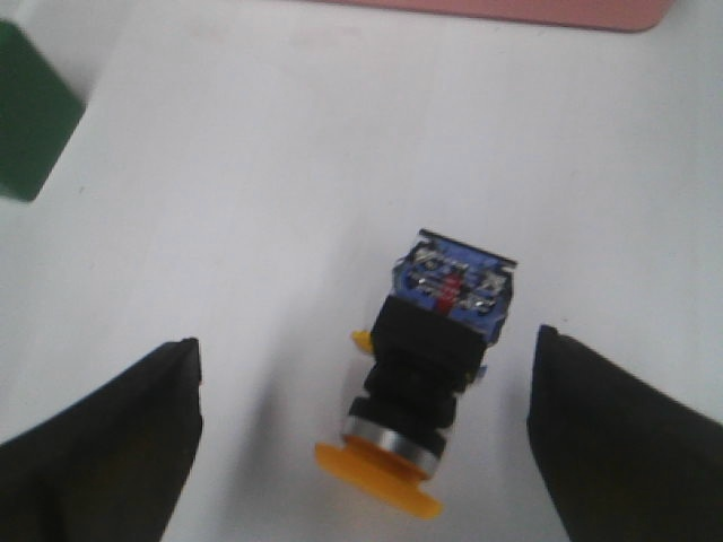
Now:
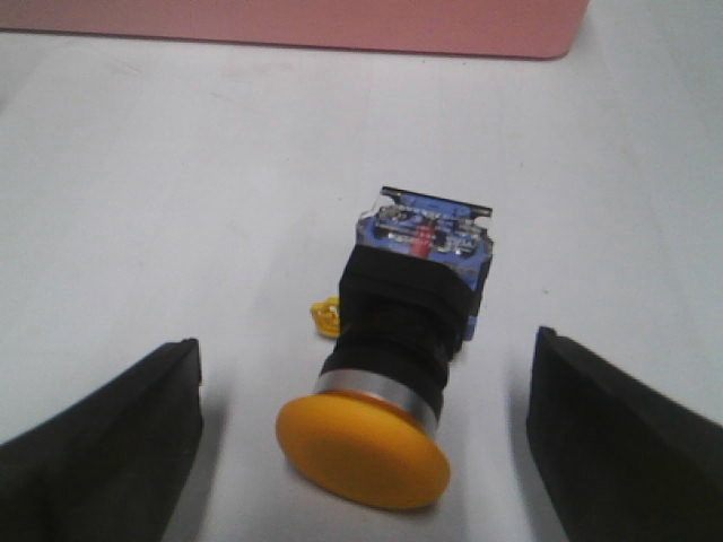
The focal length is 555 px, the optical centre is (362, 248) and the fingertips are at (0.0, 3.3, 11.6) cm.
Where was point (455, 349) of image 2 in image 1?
[468, 383]
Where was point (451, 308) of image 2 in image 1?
[461, 363]
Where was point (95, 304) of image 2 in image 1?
[183, 299]
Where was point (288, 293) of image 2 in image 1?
[337, 302]
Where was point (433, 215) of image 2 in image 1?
[461, 265]
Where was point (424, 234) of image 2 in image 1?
[449, 288]
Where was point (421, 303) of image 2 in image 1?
[436, 360]
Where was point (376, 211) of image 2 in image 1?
[411, 257]
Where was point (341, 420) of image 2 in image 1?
[352, 477]
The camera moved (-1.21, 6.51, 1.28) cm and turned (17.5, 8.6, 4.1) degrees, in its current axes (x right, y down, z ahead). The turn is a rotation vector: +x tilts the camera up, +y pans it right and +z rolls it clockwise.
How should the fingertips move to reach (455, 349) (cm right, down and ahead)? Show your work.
Same point in image 1: (468, 383)
Lens distortion: small
With the camera's turn undone = (468, 383) rotated by (-17.5, -8.6, -4.1) degrees = (408, 572)
Disparity in y = 572 − 349 = 223 px
Pixels from centre = 572 − 248 = 324 px
Depth = (focal length × move down − pixels from centre × move ahead) / disparity = (555 × 6.51 − 324 × 1.28) / 223 = (3613.05 − 414.72) / 223 = 3198.33 / 223 = 14.3 cm
Right of the camera = (x − centre x) × depth / focal length = (455 − 362) × 14.3 / 555 = 2.4 cm
Down from the camera = (y − centre y) × depth / focal length = (349 − 248) × 14.3 / 555 = 2.6 cm
From the fingertips = (right, down, depth) − fingertips = (2.4, 2.6, 14.3) − (0.0, 3.3, 11.6) = (2.4, -0.7, 2.7) cm
Between the fingers? no
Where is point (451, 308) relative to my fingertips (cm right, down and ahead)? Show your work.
Same point in image 1: (461, 363)
Lens distortion: small
With the camera's turn undone = (461, 363) rotated by (-17.5, -8.6, -4.1) degrees = (398, 549)
Disparity in y = 549 − 308 = 241 px
Pixels from centre = 549 − 248 = 301 px
Depth = (focal length × move down − pixels from centre × move ahead) / disparity = (555 × 6.51 − 301 × 1.28) / 241 = (3613.05 − 385.28) / 241 = 3227.77 / 241 = 13.4 cm
Right of the camera = (x − centre x) × depth / focal length = (451 − 362) × 13.4 / 555 = 2.1 cm
Down from the camera = (y − centre y) × depth / focal length = (308 − 248) × 13.4 / 555 = 1.4 cm
From the fingertips = (right, down, depth) − fingertips = (2.1, 1.4, 13.4) − (0.0, 3.3, 11.6) = (2.1, -1.9, 1.8) cm
Between the fingers? no
